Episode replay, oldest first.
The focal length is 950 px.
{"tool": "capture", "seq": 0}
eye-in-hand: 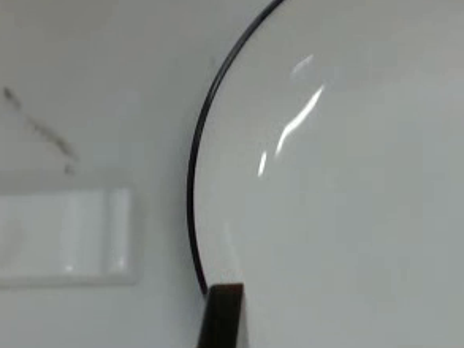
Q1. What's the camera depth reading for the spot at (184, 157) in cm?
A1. 34.4 cm

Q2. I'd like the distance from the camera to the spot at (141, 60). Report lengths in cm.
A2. 35.7 cm

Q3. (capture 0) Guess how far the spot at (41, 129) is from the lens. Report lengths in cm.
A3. 35.8 cm

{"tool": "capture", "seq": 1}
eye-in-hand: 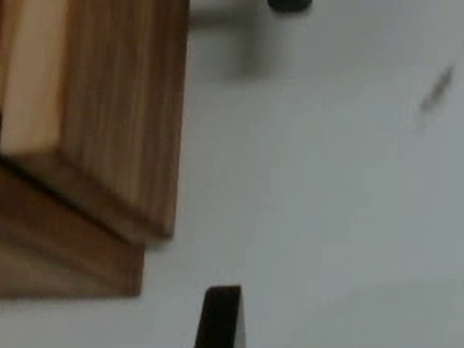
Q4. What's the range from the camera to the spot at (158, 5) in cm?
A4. 32.9 cm

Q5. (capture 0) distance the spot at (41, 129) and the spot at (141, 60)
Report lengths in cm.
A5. 4.4 cm

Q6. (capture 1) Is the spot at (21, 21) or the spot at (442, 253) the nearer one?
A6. the spot at (21, 21)

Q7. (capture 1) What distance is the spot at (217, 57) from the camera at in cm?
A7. 36.5 cm

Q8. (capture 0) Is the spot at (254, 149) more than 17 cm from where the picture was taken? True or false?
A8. true

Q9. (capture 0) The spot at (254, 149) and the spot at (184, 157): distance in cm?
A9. 3.1 cm

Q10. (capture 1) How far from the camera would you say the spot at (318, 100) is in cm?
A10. 35.0 cm

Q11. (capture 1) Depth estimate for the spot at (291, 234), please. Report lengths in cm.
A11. 33.7 cm

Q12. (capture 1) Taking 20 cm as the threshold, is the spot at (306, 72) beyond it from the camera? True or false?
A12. true

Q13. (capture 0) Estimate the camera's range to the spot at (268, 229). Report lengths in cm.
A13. 32.1 cm

